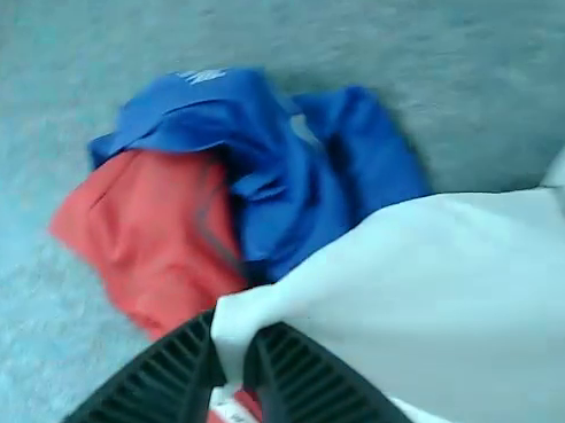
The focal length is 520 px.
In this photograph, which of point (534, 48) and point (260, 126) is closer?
point (260, 126)

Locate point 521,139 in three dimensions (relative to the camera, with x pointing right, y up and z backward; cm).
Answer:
(12.9, 3.9, -28.6)

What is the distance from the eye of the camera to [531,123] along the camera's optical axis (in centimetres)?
28.7

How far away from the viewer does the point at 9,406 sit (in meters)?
0.36

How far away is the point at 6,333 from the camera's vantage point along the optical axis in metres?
0.38

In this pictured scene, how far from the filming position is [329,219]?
26.0cm

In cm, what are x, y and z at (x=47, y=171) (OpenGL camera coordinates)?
(-19.0, 3.3, -41.8)

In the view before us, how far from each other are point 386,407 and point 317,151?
0.19 metres

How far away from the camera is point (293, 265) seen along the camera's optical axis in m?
0.26

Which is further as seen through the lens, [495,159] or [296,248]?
[495,159]

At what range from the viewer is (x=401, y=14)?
337 millimetres

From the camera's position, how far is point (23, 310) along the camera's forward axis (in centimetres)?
38.3

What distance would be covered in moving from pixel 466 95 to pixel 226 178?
147mm

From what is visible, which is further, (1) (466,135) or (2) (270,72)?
(2) (270,72)

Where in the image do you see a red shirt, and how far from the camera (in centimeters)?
[152,237], 26.9 centimeters

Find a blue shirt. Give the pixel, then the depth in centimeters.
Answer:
(293,171), 26.1 centimeters

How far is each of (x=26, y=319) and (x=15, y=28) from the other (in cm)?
28.4

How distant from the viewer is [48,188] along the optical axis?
411 mm

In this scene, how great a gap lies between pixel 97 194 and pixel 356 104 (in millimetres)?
166
